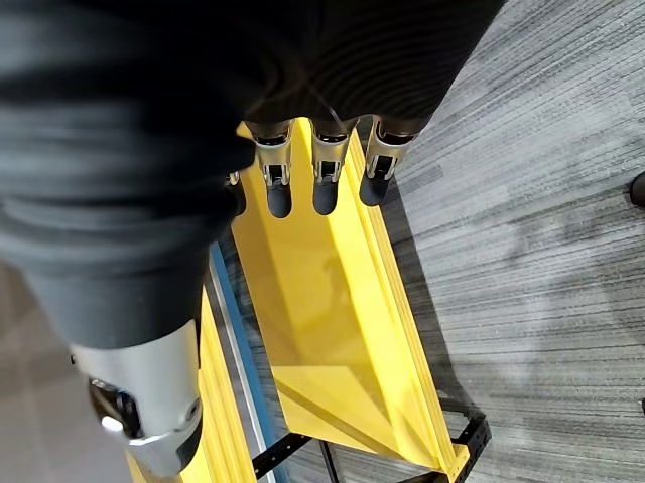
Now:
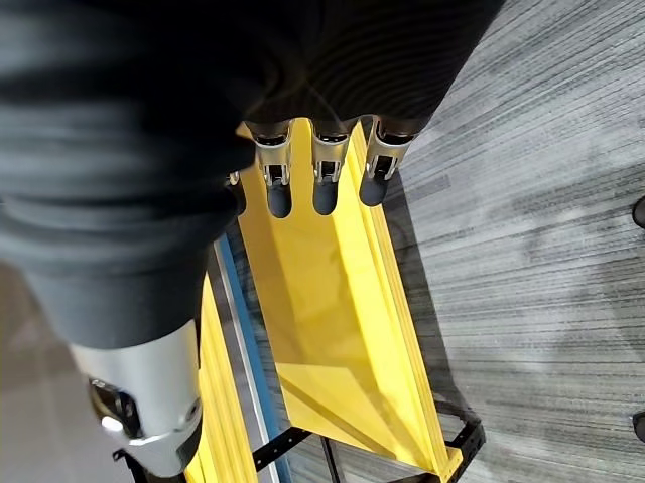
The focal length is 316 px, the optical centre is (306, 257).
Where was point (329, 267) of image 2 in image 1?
[324, 261]
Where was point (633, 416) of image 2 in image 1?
[642, 400]
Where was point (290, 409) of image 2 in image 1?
[288, 414]
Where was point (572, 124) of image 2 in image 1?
[564, 106]
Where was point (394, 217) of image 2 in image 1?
[389, 211]
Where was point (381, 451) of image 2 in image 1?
[385, 452]
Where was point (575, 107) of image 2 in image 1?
[565, 89]
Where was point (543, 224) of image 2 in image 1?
[540, 209]
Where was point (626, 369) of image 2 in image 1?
[632, 352]
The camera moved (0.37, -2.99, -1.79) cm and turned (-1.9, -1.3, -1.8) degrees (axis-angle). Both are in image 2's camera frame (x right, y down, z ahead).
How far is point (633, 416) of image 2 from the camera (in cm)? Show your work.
Same point in image 1: (642, 400)
Lens distortion: too large to triangulate
Depth by eye ≈ 49.3 cm
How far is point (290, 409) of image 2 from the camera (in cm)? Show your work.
Same point in image 1: (288, 414)
Lens distortion: small
With the camera's turn undone = (288, 414) rotated by (1.9, 1.3, 1.8) degrees = (291, 400)
Disparity in y = 400 − 409 = -9 px, too small to triangulate
Depth by eye ≈ 89.3 cm
